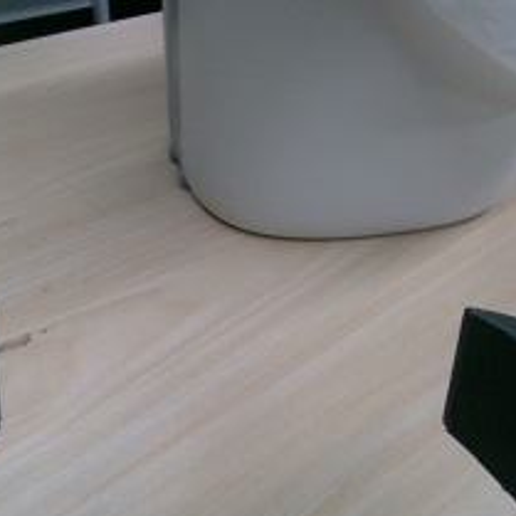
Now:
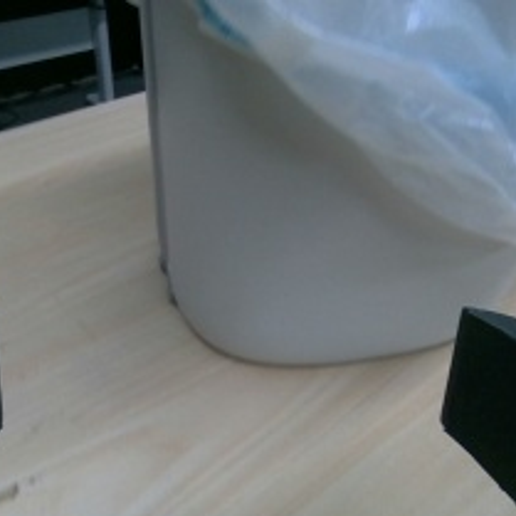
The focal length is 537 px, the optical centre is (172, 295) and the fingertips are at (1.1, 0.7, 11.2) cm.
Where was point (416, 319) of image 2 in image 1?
[431, 192]
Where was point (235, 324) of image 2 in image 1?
[248, 200]
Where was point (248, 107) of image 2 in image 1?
out of view
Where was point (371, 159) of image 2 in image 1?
out of view
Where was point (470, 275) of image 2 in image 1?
[489, 139]
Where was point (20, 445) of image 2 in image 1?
[31, 302]
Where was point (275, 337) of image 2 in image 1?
[287, 211]
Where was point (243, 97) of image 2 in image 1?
out of view
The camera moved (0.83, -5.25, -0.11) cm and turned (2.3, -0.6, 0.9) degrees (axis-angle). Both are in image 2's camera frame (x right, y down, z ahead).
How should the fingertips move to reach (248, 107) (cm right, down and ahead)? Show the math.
Match in image 1: out of view, so can't triangulate
Estimated depth ≈ 17.7 cm
Right of the camera = (x − centre x) × depth / focal length = (248 − 172) × 17.7 / 537 = 2.5 cm
Down from the camera = (y − centre y) × depth / focal length = (107 − 295) × 17.7 / 537 = -6.2 cm
From the fingertips = (right, down, depth) − fingertips = (2.5, -6.2, 17.7) − (1.1, 0.7, 11.2) = (1.4, -6.9, 6.5) cm
Between the fingers? no
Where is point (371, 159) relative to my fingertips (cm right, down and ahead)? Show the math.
Match in image 1: out of view, so can't triangulate
Estimated depth ≈ 16.7 cm
Right of the camera = (x − centre x) × depth / focal length = (371 − 172) × 16.7 / 537 = 6.2 cm
Down from the camera = (y − centre y) × depth / focal length = (159 − 295) × 16.7 / 537 = -4.2 cm
From the fingertips = (right, down, depth) − fingertips = (6.2, -4.2, 16.7) − (1.1, 0.7, 11.2) = (5.1, -4.9, 5.5) cm
Between the fingers? no
